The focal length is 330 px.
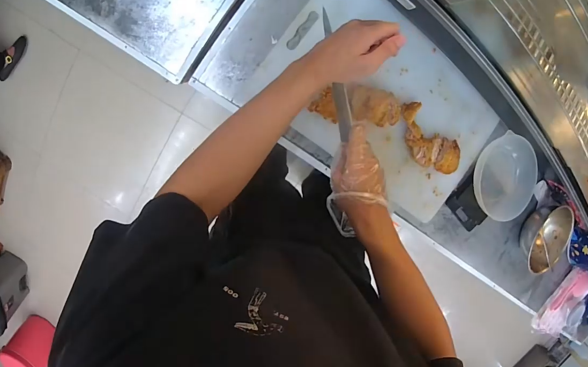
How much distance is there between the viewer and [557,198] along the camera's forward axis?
2.003ft

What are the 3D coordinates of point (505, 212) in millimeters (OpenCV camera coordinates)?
(459, 70, 613)

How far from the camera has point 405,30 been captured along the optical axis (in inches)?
20.06

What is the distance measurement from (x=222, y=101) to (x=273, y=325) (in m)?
0.384

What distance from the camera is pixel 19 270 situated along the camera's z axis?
1515 millimetres

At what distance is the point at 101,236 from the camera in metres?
0.324

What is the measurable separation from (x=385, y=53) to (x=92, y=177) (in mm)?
1365

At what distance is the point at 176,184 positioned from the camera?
0.361 meters

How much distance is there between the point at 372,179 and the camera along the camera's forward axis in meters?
0.452

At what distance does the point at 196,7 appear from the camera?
47.1 centimetres

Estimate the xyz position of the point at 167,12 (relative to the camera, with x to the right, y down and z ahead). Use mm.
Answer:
(-210, -282, 468)

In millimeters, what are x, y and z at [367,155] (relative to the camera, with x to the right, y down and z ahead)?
(104, -39, 459)

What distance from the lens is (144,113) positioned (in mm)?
1298

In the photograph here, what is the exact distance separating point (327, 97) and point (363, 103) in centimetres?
6.4

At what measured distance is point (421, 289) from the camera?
404 mm

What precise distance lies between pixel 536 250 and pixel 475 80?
1.678ft
